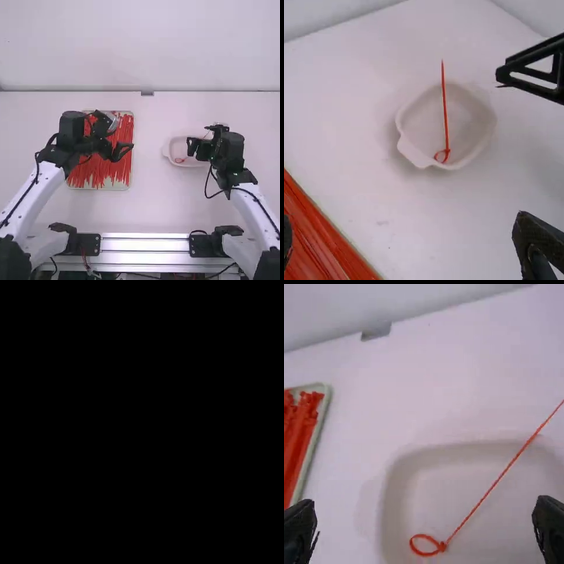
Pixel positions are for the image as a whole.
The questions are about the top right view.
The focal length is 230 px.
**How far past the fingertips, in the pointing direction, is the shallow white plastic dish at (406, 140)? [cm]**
It's 24.2cm.

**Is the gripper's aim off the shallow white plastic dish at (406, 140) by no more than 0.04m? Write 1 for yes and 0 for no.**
0

